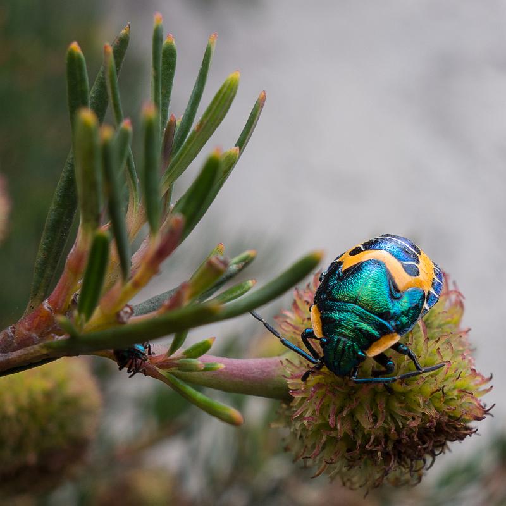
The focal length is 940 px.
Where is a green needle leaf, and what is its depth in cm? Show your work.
Pixel: (67, 194)
Opposite edges: (30, 310), (128, 24)
Span in pixels = sqrt((128 - 30)^2 + (310 - 24)^2) = 302 px
True span ≈ 2.2 cm
Depth = focal length * true span / span in pixels = 940 * 2.2 / 302 = 6.8 cm
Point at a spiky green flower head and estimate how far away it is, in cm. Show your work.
Pixel: (379, 413)
Opposite edges: (288, 436), (476, 372)
Span in pixels = sqrt((476 - 288)^2 + (436 - 372)^2) = 199 px
True span ≈ 1.7 cm
Depth = focal length * true span / span in pixels = 940 * 1.7 / 199 = 8.0 cm
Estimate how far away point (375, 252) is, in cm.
7.8
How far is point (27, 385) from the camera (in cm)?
10.4
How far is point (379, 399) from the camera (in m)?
0.079
